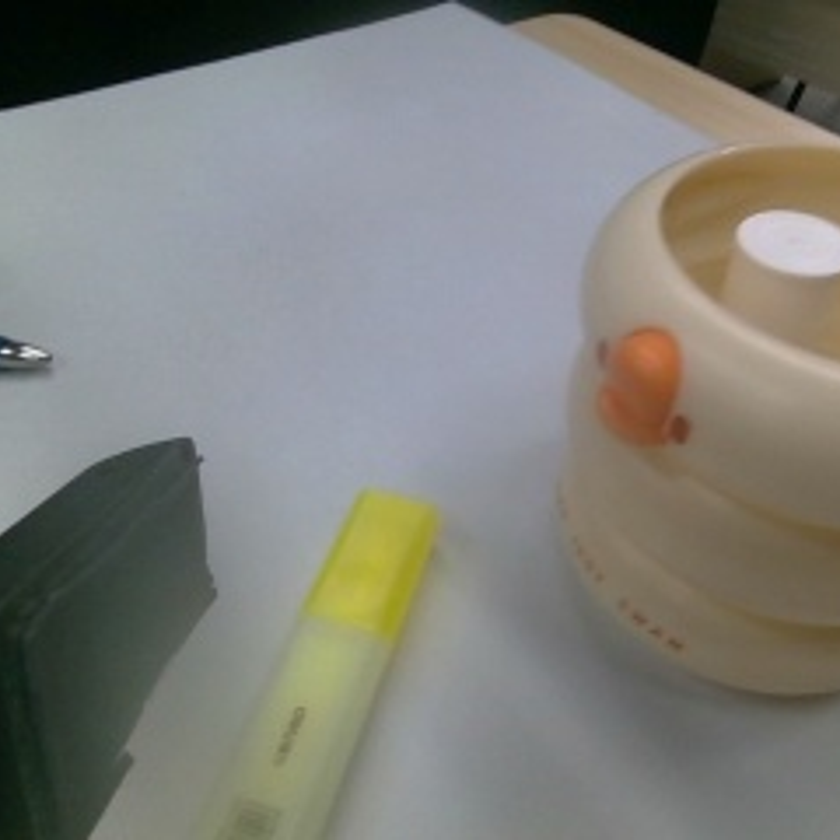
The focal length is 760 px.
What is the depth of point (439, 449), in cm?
23.8
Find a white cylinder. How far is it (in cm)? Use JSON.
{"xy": [792, 264], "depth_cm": 15.6}
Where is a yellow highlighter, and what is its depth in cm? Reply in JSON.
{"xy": [281, 782], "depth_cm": 15.5}
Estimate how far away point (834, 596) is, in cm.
14.9
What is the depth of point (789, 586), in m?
0.149
